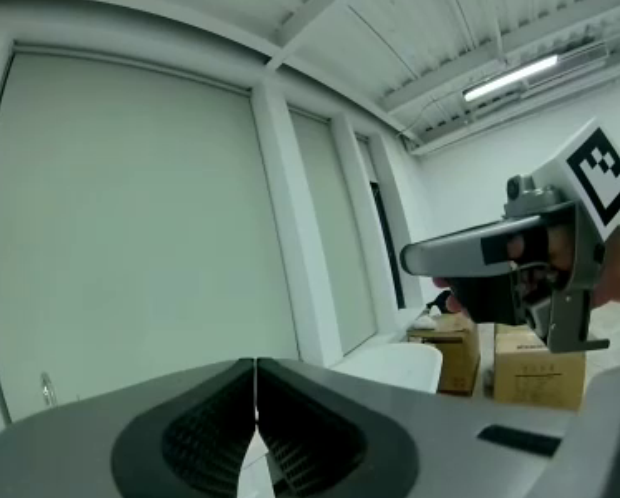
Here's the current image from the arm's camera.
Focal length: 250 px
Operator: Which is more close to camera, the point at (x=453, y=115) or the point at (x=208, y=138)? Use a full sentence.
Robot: Of the point at (x=453, y=115) and the point at (x=208, y=138), the lower depth value goes to the point at (x=208, y=138).
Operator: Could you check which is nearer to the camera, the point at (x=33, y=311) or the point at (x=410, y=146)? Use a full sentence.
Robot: Looking at the point at (x=33, y=311) and the point at (x=410, y=146), what sits nearer the lens is the point at (x=33, y=311).
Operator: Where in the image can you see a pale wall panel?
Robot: (x=131, y=236)
